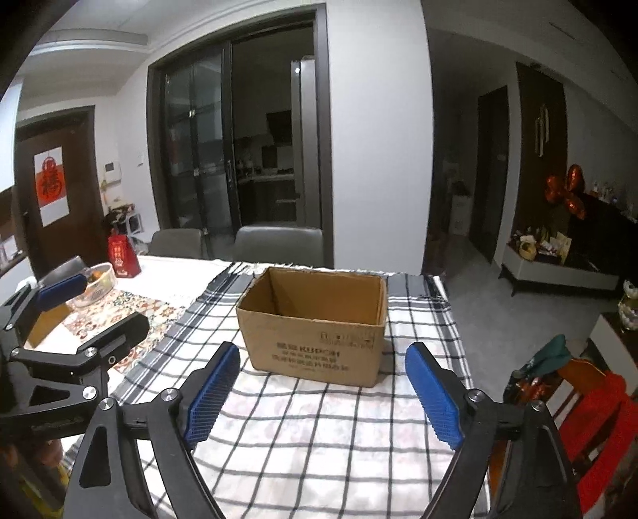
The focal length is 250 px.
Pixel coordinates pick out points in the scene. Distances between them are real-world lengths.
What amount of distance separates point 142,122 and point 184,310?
1.971 meters

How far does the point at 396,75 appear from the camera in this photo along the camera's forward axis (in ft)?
3.283

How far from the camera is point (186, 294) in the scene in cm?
69.1

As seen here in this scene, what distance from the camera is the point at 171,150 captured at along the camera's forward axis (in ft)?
5.201

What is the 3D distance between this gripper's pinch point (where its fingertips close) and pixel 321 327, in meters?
0.216

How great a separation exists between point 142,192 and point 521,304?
3590mm

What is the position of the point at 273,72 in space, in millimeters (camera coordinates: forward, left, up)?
(2642, 725, 2963)

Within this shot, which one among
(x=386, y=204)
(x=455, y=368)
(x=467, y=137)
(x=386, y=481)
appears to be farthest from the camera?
(x=467, y=137)

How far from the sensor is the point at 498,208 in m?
2.193

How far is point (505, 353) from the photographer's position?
1.256 metres

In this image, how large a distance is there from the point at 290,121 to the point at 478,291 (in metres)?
3.265

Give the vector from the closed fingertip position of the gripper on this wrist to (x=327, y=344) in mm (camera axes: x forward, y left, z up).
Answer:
(226, -6, -66)

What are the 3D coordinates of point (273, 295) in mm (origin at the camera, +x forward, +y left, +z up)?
(514, 104, -43)

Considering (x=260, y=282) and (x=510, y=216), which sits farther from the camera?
(x=510, y=216)

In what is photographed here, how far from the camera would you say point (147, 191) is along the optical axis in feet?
5.498

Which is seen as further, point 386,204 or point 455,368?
point 386,204

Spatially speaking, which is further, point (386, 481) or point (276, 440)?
point (276, 440)

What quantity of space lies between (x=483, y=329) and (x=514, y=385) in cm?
130.8

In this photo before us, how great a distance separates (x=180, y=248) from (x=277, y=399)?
34.22 inches

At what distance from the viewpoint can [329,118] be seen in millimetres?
1215

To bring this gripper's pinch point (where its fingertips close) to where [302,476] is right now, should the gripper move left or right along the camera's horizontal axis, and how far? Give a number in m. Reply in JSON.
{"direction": "left", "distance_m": 0.029}

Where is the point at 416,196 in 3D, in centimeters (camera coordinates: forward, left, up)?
(132.8, -55.0, 46.5)

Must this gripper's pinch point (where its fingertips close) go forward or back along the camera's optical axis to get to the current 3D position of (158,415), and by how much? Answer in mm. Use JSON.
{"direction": "back", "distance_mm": 72}

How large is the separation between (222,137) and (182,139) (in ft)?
1.426

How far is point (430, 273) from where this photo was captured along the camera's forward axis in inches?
68.02

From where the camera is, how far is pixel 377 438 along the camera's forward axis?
0.308 meters

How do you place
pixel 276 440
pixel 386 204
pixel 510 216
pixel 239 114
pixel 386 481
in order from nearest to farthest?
pixel 386 481
pixel 276 440
pixel 386 204
pixel 510 216
pixel 239 114
